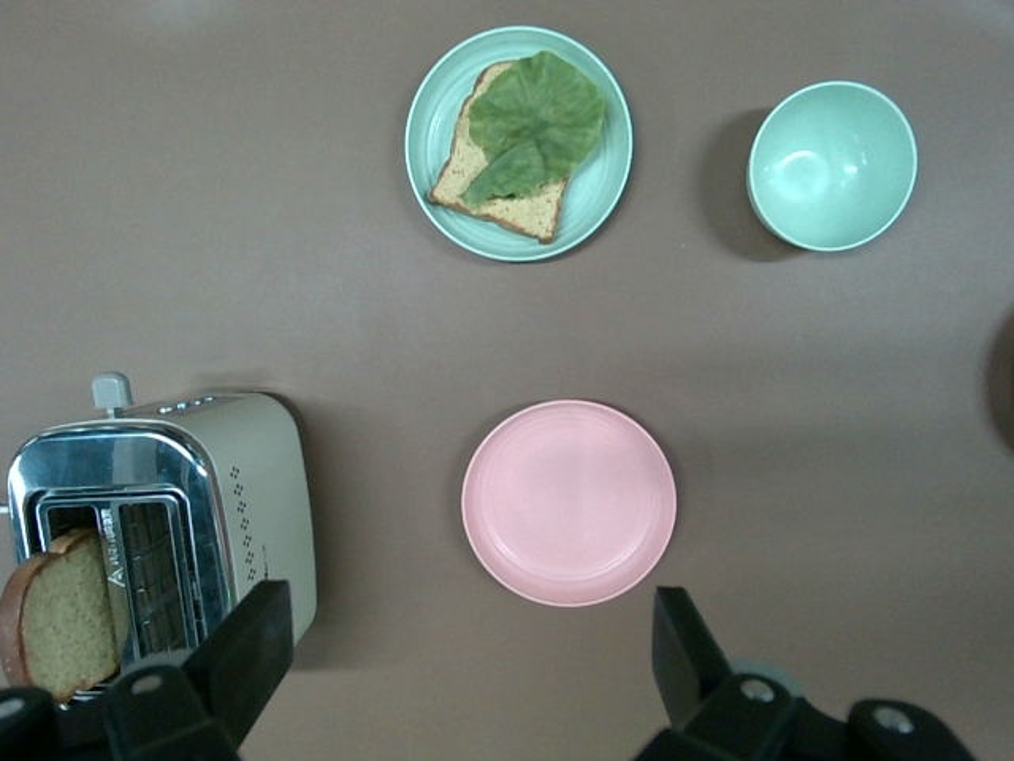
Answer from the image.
The estimated width of the pale pink plate near (571, 501) is 20 centimetres.
The depth of the pale pink plate near (571, 501) is 59 centimetres.
